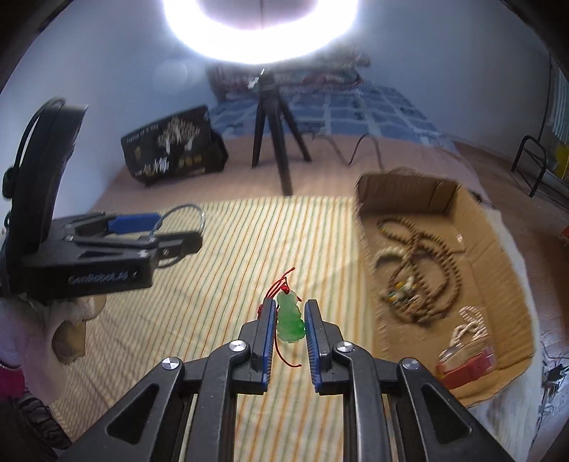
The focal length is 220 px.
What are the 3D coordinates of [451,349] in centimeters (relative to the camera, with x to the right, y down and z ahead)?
(16.6, 10.4, 15.5)

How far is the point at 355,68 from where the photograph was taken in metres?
0.716

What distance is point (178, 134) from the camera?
13.98 inches

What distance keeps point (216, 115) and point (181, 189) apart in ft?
2.018

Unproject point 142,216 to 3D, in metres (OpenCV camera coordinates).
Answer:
(-0.141, -0.030, 0.180)

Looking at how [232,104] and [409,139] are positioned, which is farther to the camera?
[232,104]

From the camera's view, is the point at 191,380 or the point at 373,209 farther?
the point at 373,209

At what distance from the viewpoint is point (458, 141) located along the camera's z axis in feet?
3.860

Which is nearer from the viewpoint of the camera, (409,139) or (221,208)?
(221,208)

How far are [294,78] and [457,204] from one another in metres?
0.971

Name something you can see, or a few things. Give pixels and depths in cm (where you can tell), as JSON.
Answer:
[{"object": "red cord", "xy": [281, 281]}, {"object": "brown bead necklace", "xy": [427, 266]}, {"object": "green jade pendant", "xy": [290, 315], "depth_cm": 12.3}, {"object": "box", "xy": [504, 284]}, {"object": "bangle", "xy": [199, 209]}, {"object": "pale chain", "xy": [468, 327]}]

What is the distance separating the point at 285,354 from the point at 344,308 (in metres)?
0.076

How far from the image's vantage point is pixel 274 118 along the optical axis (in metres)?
0.287

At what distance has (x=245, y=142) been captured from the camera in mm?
501

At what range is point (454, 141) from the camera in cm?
117.1

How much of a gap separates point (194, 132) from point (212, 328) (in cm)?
35.4

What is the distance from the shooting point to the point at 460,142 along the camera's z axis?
116.3 cm

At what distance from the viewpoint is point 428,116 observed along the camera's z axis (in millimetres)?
1138
